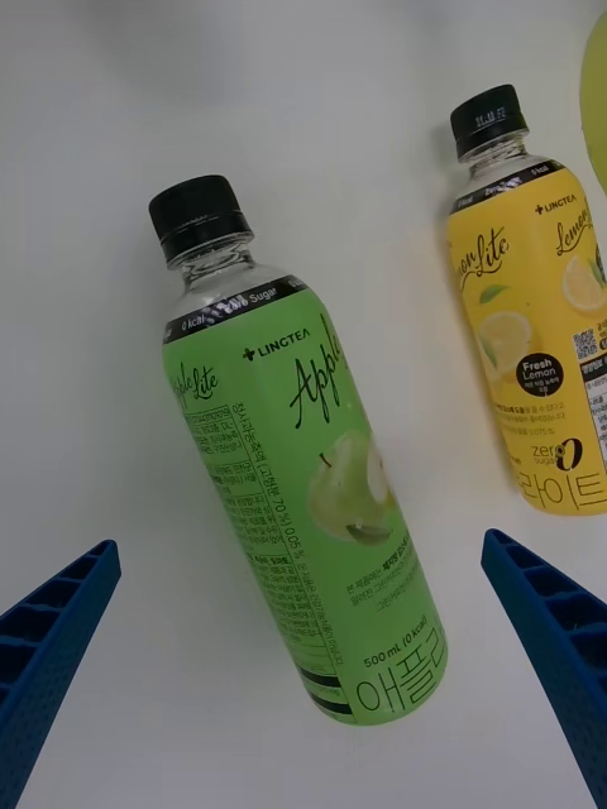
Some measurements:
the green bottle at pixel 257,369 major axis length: 20.2 centimetres
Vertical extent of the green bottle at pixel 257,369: 6.4 centimetres
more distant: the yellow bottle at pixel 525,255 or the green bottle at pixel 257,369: the yellow bottle
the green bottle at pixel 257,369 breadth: 5.8 centimetres
